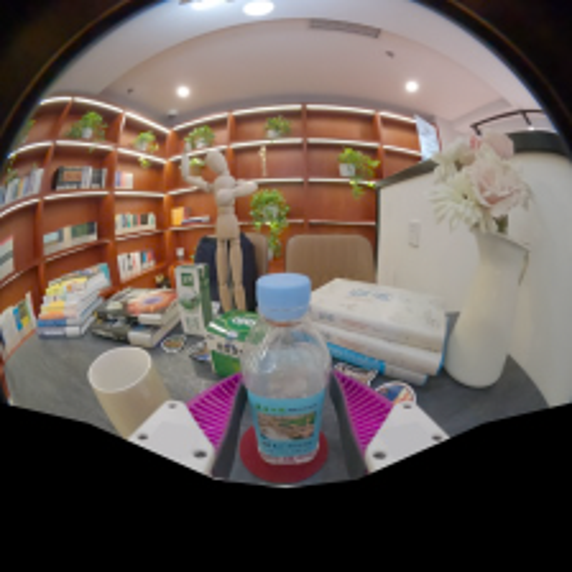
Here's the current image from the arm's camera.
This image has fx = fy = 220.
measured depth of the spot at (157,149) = 1.71 metres
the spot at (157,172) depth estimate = 2.14 metres
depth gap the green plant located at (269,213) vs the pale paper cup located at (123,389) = 2.00 metres
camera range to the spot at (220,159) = 0.30 metres
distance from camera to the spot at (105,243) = 1.46 metres
